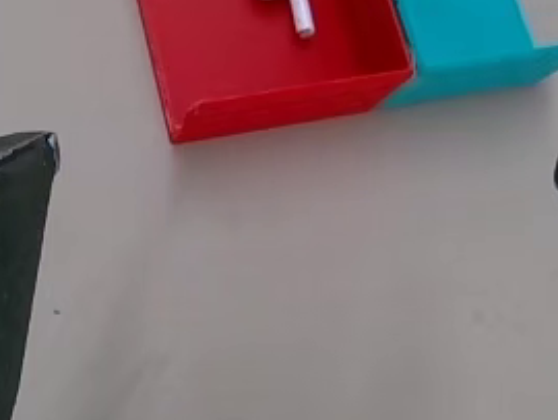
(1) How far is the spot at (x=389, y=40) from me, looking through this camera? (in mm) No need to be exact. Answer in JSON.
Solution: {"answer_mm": 263}
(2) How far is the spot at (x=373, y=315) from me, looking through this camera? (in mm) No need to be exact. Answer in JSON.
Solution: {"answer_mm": 264}
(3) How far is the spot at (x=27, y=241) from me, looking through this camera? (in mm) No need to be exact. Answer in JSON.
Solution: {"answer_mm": 90}
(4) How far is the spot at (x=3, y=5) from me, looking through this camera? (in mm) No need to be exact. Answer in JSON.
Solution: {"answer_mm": 252}
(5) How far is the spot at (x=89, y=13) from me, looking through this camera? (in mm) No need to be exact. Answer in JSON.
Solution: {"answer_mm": 260}
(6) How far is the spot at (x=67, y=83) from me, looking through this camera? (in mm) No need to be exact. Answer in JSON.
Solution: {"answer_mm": 253}
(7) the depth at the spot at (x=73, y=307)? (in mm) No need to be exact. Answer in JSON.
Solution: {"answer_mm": 237}
